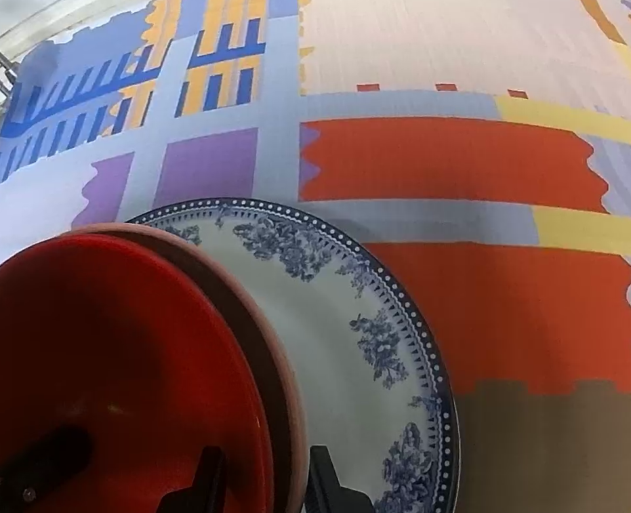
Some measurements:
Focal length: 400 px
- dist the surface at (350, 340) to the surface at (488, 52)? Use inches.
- Approximately 9.5 inches
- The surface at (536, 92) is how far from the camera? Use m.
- Approximately 0.231 meters
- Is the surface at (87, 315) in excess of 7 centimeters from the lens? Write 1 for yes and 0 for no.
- 1
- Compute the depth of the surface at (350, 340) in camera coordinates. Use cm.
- Approximately 15.3 centimeters
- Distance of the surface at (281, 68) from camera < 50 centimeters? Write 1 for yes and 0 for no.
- 1
